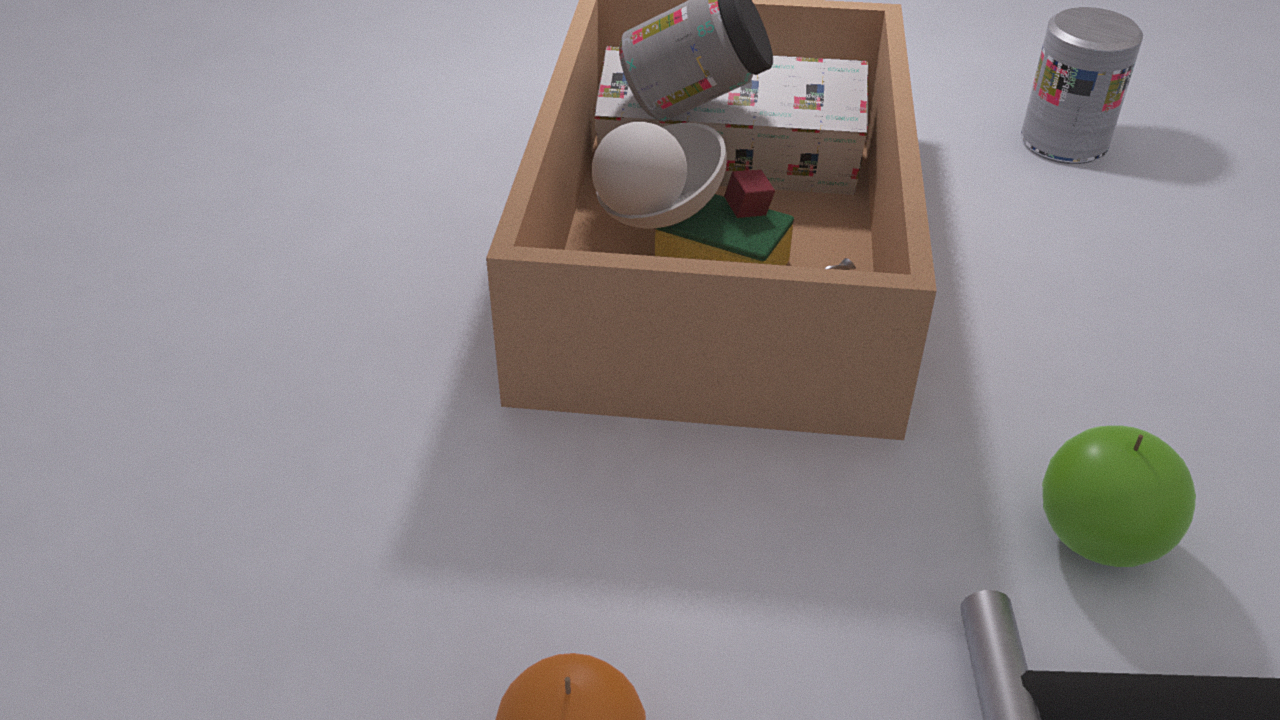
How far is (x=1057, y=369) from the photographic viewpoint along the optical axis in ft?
2.603

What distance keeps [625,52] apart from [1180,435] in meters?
0.458

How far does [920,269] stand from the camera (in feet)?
2.224

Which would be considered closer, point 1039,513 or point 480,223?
point 1039,513

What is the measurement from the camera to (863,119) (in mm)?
891

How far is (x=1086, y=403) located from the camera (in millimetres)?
768

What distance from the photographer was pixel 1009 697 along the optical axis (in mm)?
572

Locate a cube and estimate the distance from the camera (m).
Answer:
(749, 193), 0.829 m

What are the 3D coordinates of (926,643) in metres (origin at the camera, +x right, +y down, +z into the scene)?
(0.154, 0.152, 0.627)

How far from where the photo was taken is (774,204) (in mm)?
937

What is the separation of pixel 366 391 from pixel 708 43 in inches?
13.29

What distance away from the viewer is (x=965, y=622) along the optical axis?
619 mm

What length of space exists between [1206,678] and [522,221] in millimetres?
450

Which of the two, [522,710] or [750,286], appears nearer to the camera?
[522,710]

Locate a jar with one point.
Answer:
(694, 55)

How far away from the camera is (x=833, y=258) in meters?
0.883

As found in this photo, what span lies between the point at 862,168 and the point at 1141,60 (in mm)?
362

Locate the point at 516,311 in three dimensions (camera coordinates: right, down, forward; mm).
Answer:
(-75, -29, 708)
